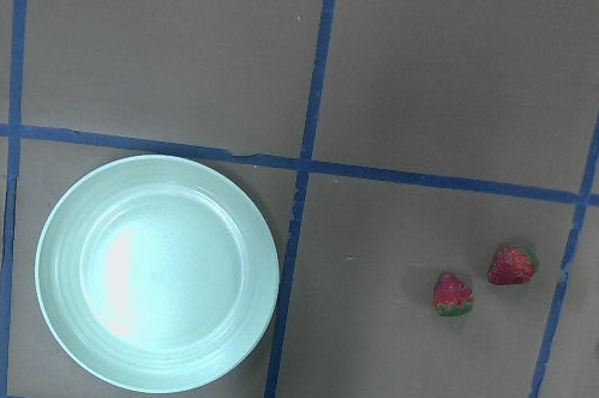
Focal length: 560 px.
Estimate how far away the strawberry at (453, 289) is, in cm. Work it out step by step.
Actual span ≈ 3.6 cm
Edge pixels: (453, 273), (453, 315)
Span in the image = 315 - 273 = 42 px
Distance = focal length * actual span / span in the image = 560 * 3.6 / 42 = 48.0 cm
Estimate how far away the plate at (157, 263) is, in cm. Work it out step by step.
Actual span ≈ 19.5 cm
Edge pixels: (35, 273), (277, 273)
Span in the image = 277 - 35 = 242 px
Distance = focal length * actual span / span in the image = 560 * 19.5 / 242 = 45.1 cm
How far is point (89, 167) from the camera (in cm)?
45.8
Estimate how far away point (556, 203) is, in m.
0.472
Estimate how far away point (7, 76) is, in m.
0.443
